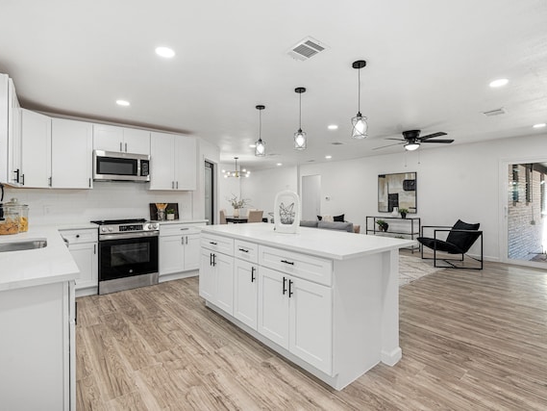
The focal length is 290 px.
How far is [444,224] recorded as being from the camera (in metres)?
6.76

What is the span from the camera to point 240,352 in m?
2.41

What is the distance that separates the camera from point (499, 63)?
2600 millimetres

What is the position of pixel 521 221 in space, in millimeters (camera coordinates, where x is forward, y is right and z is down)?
(5804, 4888, 322)

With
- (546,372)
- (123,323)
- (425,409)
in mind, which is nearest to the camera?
(425,409)

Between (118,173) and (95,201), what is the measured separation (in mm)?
623

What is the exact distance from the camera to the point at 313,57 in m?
2.46

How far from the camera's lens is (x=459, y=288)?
4.23 m

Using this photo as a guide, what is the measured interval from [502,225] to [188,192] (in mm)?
6210

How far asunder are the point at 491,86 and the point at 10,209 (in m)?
5.14

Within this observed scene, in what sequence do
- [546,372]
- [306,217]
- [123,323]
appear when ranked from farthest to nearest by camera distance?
1. [306,217]
2. [123,323]
3. [546,372]

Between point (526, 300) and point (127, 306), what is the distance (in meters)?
4.92

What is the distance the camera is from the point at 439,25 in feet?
6.69

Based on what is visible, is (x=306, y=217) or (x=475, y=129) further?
(x=306, y=217)

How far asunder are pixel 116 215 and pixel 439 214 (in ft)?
22.1

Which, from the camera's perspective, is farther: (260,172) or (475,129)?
(260,172)

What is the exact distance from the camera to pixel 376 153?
7.61 meters

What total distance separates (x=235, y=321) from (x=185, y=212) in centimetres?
286

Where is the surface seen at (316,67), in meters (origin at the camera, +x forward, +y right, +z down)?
(2.66, 0.39, -1.26)

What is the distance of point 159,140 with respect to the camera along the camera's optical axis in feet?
15.0

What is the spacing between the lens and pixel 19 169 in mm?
3344

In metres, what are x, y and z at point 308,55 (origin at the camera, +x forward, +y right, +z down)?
(2.41, 0.28, -1.24)

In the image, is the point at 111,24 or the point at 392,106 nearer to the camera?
the point at 111,24
